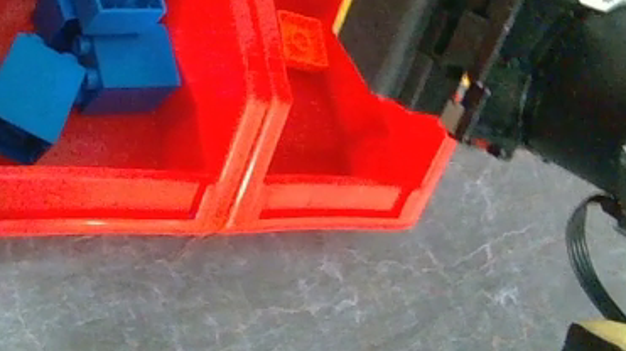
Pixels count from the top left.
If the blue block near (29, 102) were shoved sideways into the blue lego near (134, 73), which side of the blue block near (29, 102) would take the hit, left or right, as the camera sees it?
Right
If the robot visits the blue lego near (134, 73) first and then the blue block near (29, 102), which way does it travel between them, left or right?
Left
